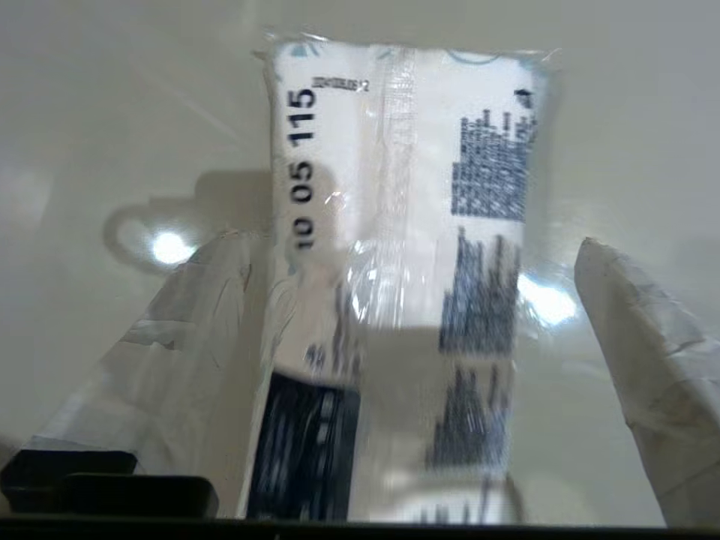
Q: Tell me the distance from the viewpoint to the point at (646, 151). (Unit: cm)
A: 25.1 cm
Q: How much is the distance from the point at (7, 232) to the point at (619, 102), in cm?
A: 34.2 cm
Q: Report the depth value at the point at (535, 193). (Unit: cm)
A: 25.3 cm
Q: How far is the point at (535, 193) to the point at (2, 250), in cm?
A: 29.4 cm
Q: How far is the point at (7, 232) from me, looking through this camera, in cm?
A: 27.6 cm
